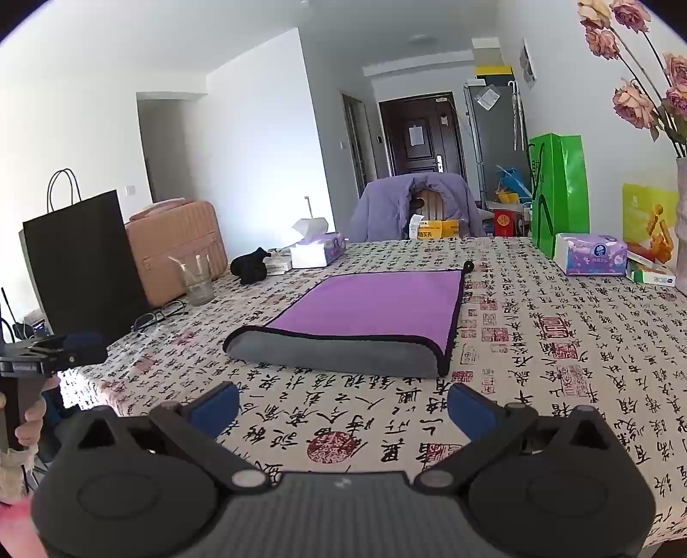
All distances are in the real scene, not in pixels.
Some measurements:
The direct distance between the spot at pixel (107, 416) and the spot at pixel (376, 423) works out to 234 mm.
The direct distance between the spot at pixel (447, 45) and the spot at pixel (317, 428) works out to 4681 mm.
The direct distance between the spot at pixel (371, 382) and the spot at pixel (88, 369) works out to 540 mm.
